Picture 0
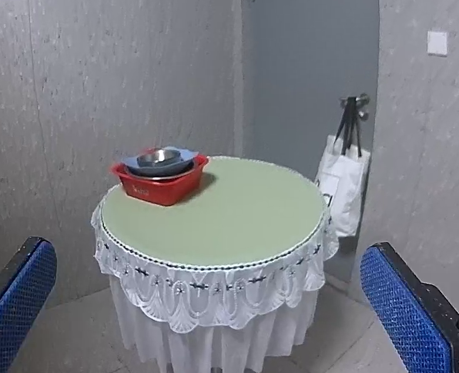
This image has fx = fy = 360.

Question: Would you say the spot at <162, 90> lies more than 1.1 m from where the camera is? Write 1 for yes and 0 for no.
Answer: 1

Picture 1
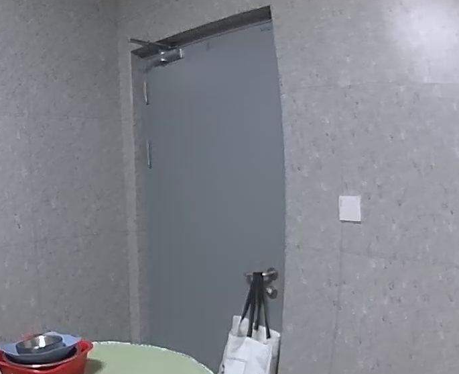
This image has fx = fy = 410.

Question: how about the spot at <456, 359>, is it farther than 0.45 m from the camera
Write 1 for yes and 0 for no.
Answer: 1

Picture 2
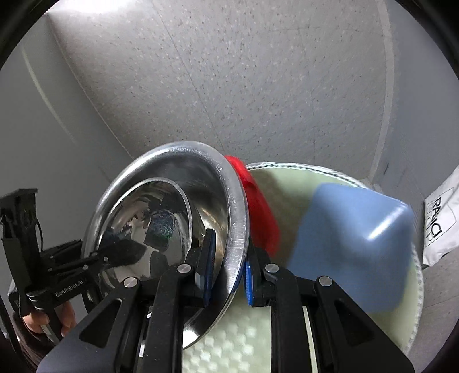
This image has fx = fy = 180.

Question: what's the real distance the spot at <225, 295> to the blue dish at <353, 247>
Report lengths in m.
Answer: 0.22 m

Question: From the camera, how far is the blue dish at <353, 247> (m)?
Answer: 0.19 m

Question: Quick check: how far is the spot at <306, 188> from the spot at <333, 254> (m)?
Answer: 0.12 m

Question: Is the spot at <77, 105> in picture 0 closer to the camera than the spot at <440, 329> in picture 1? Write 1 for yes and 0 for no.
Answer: 0

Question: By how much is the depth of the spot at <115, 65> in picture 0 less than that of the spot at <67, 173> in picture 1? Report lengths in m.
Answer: 0.24 m

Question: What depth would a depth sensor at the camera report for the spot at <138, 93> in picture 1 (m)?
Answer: 1.84 m

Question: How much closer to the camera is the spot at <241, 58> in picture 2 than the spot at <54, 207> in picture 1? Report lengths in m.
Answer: 0.89 m

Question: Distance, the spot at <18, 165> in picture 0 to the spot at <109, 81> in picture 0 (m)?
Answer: 0.50 m

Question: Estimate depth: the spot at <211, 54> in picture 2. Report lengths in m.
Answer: 0.65 m

